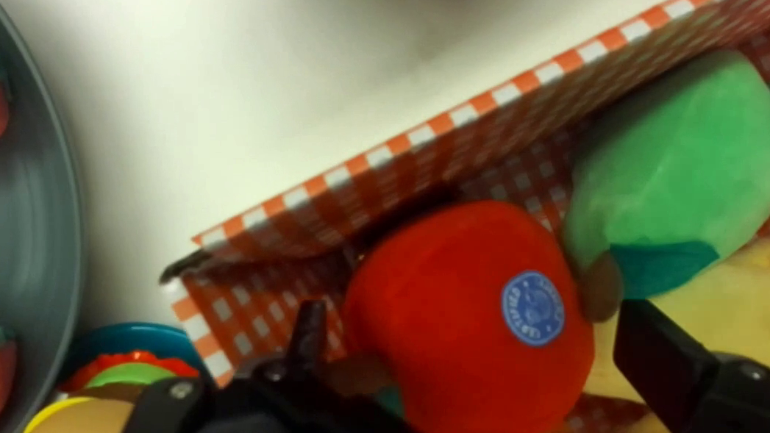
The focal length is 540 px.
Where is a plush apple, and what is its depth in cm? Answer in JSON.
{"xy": [450, 312], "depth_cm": 15.9}
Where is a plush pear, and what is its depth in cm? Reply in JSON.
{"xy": [686, 173], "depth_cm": 16.5}
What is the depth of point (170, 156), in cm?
21.8
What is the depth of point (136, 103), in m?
0.215
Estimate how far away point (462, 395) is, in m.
0.160
